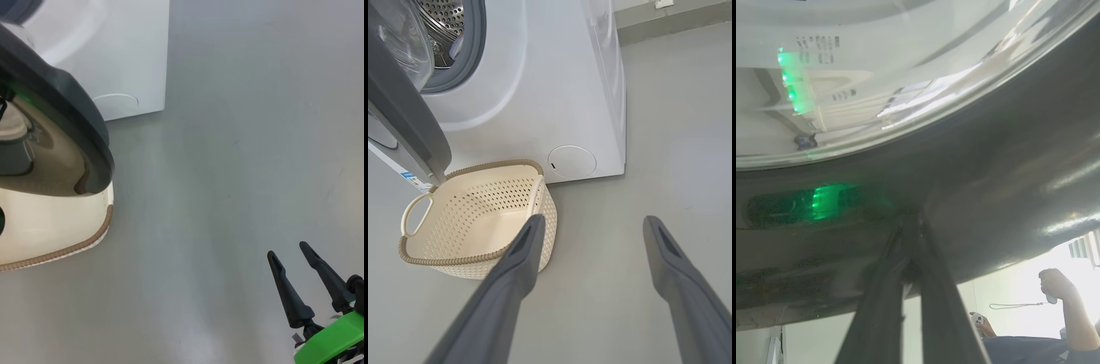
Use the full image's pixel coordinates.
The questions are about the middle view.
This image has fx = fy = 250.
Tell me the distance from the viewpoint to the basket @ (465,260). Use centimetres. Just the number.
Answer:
36.2
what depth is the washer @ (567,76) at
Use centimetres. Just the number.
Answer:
38.9
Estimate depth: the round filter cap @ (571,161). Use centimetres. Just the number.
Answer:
53.8
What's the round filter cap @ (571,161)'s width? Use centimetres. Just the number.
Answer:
10.4
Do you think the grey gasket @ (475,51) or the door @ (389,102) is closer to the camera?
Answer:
door
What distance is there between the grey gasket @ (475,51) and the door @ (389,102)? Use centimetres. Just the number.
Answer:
26.1
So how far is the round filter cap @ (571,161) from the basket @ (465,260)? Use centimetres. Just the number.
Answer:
28.0
